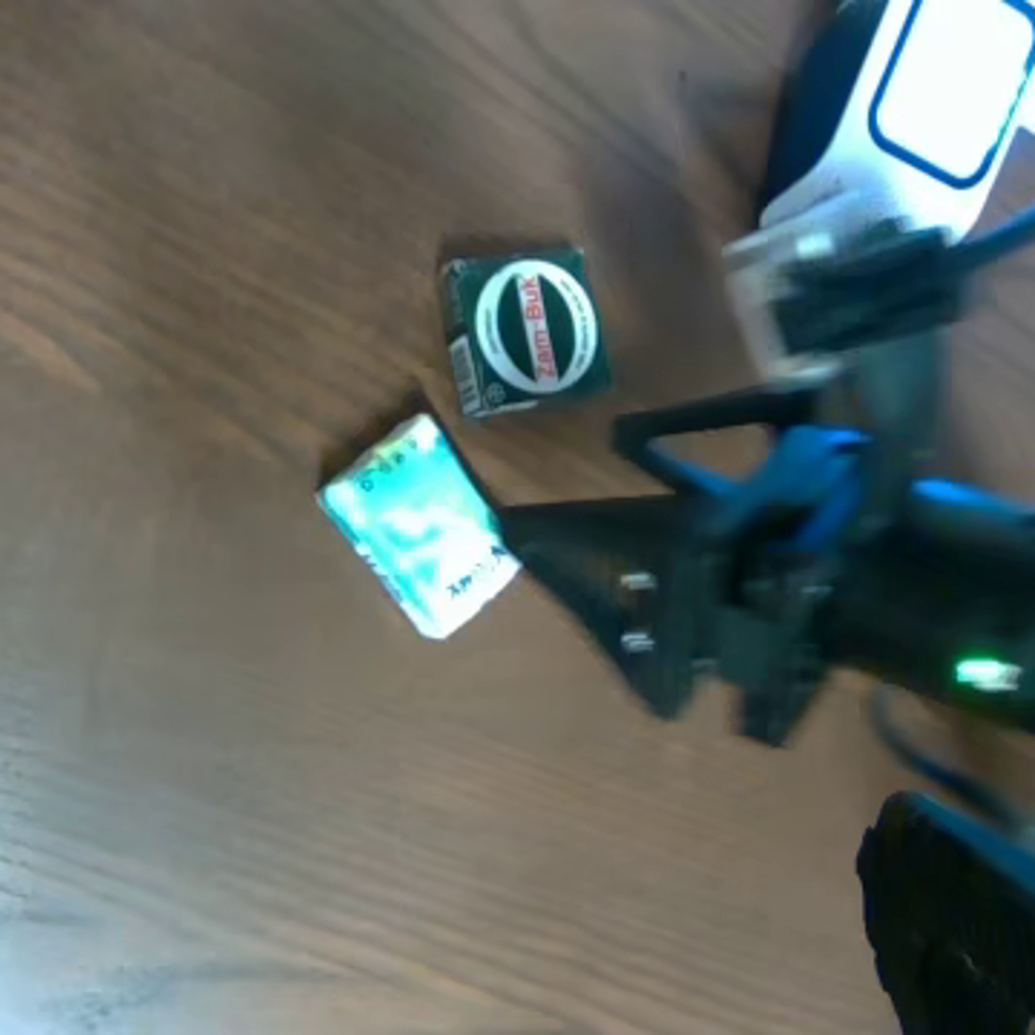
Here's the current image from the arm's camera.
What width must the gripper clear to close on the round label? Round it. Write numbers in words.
Five centimetres.

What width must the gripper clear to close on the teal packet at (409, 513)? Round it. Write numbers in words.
Five centimetres.

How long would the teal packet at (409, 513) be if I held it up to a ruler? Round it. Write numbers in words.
Eight centimetres.

